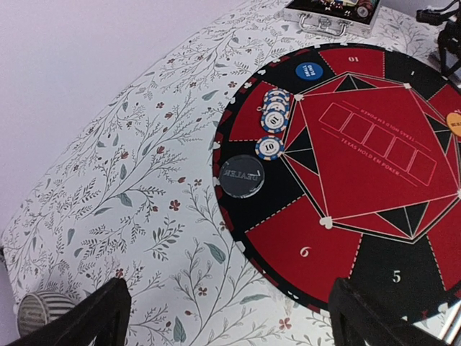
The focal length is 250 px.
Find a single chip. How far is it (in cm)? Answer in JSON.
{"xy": [269, 148], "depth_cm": 33.5}
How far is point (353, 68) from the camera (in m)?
0.376
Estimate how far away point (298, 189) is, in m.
0.299
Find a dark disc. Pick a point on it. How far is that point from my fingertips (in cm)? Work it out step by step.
Where the fingertips would meet: at (229, 294), depth: about 9.4 cm
Dark disc: at (241, 176), depth: about 31.9 cm
Ahead = object depth - fingertip depth = 31.9 - 9.4 = 22.5 cm
Right of the fingertips: about 1.7 cm
Down from the fingertips: about -4.4 cm
Total distance = sqrt(ahead^2 + right^2 + down^2) = sqrt(22.5^2 + 1.7^2 + (-4.4)^2) = 23.0 cm
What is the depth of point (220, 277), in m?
0.272
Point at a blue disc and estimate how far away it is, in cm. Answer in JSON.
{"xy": [309, 71], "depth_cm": 38.8}
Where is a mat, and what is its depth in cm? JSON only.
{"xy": [302, 245], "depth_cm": 26.5}
